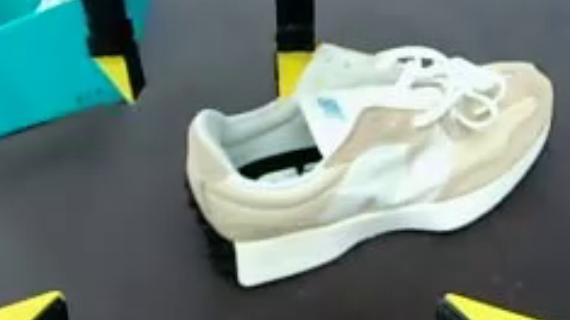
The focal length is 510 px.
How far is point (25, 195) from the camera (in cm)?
50.7
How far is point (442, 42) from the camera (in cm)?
52.1
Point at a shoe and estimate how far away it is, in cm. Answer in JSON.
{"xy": [401, 139], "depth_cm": 30.9}
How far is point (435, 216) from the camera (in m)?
0.335
